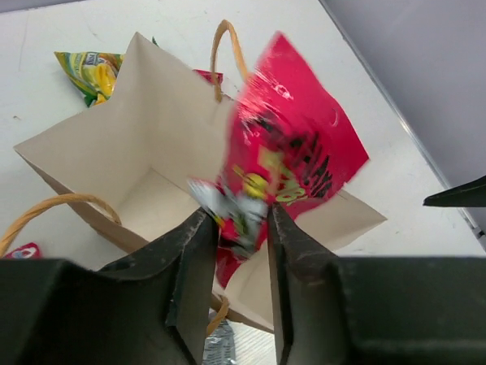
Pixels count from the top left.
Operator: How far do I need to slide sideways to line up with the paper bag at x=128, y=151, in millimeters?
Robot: left: 118
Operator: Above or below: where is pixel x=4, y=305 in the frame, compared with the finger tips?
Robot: below
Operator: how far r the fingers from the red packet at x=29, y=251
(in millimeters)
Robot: 345
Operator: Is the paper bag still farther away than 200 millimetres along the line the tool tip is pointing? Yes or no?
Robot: no
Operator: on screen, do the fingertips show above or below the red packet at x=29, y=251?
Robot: above
